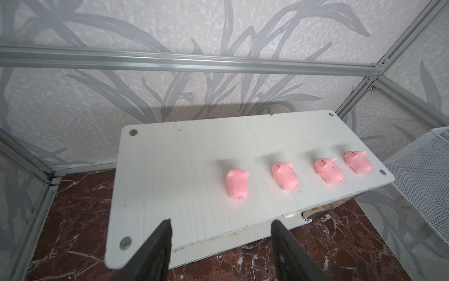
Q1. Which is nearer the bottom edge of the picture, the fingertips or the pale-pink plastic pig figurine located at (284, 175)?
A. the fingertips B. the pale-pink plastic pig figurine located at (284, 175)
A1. A

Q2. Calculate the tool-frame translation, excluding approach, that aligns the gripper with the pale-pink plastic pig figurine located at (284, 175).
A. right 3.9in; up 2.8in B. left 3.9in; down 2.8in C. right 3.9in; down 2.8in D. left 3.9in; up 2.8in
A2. C

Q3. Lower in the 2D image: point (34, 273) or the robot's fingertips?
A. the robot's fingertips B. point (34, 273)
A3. B

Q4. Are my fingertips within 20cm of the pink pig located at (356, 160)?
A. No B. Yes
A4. A

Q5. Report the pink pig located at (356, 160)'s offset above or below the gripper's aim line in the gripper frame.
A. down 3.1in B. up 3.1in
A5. A

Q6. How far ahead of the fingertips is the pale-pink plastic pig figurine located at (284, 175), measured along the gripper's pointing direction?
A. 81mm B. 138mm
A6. B

